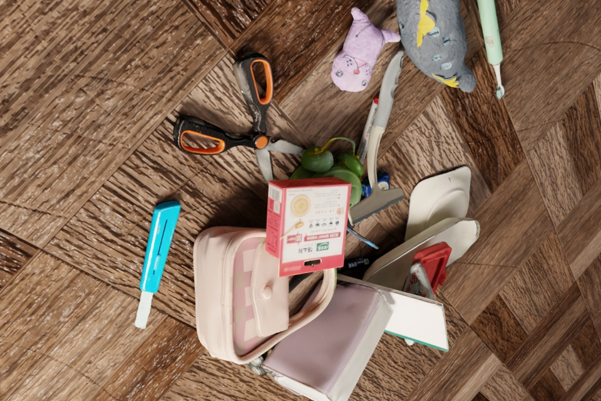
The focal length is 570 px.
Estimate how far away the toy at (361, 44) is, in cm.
81.3
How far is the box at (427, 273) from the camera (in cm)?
108.8
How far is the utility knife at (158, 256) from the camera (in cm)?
79.9
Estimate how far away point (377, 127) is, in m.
0.863
